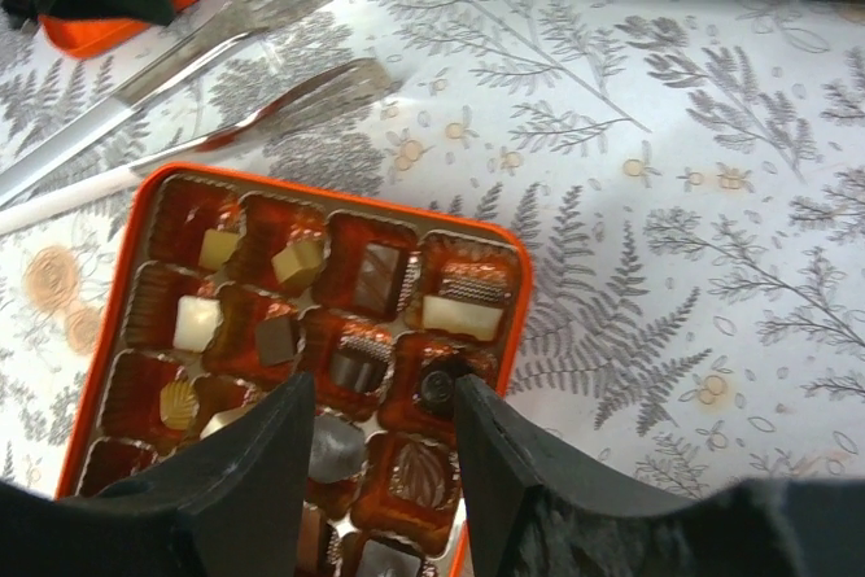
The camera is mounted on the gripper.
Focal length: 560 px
How far off is the fork-like utensil at (352, 84) from the hand's fingertips?
[A] 40.2 centimetres [B] 59.3 centimetres [C] 18.5 centimetres [D] 27.2 centimetres
[C] 18.5 centimetres
Determine if the end effector, advanced 5 centimetres along its pointing direction, would still be short of the orange box at (463, 240).
[A] No [B] Yes
[B] Yes
By how much, and which way, is the orange lid at (84, 38) off to the side of the gripper?
[A] left: 18.4 centimetres [B] right: 18.4 centimetres
[A] left: 18.4 centimetres
What is the depth value of the orange lid at (84, 38)?
[A] 58.7 centimetres [B] 33.9 centimetres
[B] 33.9 centimetres
left or right of the gripper, the orange box at (463, 240)?
[A] left [B] right
[B] right
